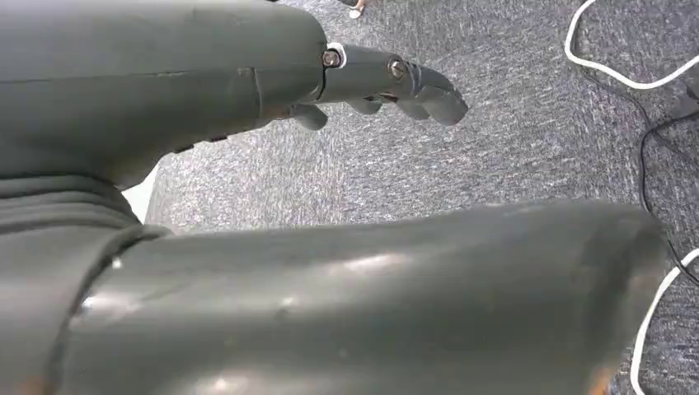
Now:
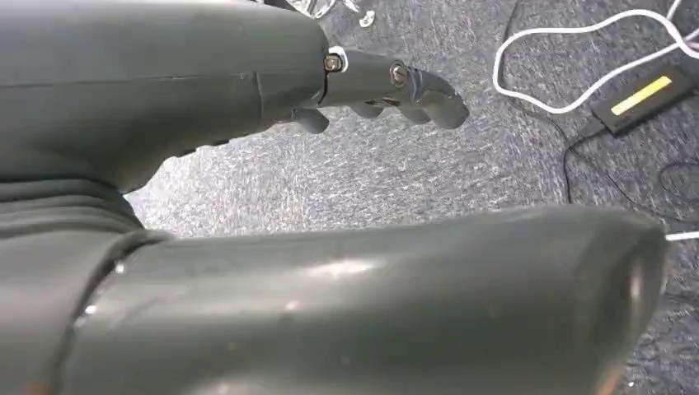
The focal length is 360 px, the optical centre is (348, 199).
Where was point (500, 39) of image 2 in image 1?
[579, 0]
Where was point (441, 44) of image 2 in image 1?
[506, 3]
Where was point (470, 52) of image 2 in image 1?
[540, 12]
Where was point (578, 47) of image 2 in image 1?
[679, 10]
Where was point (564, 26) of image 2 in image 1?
out of view
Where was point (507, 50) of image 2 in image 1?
[586, 12]
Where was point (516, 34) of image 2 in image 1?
out of view
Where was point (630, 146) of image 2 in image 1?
out of view
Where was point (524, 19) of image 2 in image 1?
out of view
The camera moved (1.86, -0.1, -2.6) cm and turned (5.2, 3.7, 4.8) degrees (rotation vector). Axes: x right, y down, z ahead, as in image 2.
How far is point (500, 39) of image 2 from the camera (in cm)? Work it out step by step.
Same point in image 1: (579, 0)
Lens distortion: small
Without the rotation = (579, 0) rotated by (-5.2, -3.7, -4.8) degrees = (524, 31)
Disparity in x = 524 − 500 = 24 px
Pixels from centre = 524 − 348 = 176 px
Depth = (focal length × move right − pixels from centre × move ahead) ÷ disparity = (360 × 1.86 − 176 × (-2.6)) ÷ 24 = (669.6 − (-457.6)) ÷ 24 = 1127.2 ÷ 24 = 47.0 cm
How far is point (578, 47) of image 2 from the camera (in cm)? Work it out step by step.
Same point in image 1: (679, 10)
Lens distortion: small
Without the rotation = (679, 10) rotated by (-5.2, -3.7, -4.8) degrees = (612, 35)
Disparity in x = 612 − 578 = 34 px
Pixels from centre = 612 − 348 = 264 px
Depth = (focal length × move right − pixels from centre × move ahead) ÷ disparity = (360 × 1.86 − 264 × (-2.6)) ÷ 34 = (669.6 − (-686.4)) ÷ 34 = 1356 ÷ 34 = 39.9 cm
